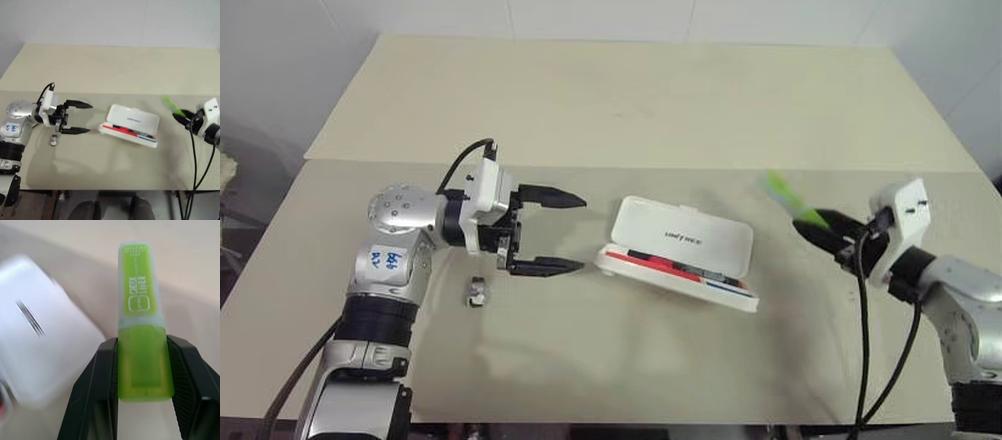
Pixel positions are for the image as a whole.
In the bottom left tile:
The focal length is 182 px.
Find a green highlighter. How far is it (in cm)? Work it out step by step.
Pixel: (142, 344)
Opposite edges: (118, 322), (164, 322)
Span in pixels = 164 - 118 = 46 px
Real span: about 2.3 cm
Distance from the camera = focal length * real span / span in pixels = 182 * 2.3 / 46 = 9.1 cm
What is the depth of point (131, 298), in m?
0.100
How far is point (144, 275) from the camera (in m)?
0.107
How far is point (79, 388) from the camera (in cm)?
6.1
